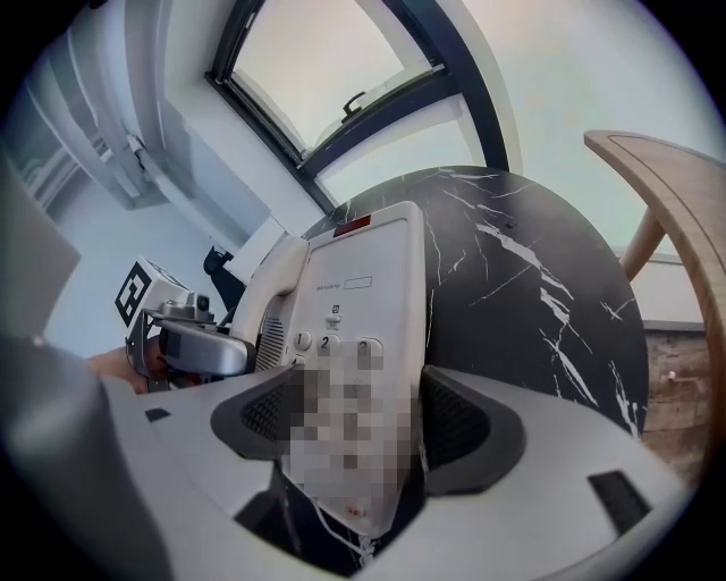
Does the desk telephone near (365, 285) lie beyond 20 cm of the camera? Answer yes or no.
no
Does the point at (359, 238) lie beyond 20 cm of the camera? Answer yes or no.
no
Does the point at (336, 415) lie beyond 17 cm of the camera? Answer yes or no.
no
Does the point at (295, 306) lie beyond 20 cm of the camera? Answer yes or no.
no
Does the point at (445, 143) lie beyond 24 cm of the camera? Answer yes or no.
yes
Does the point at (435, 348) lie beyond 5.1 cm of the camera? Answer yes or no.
yes
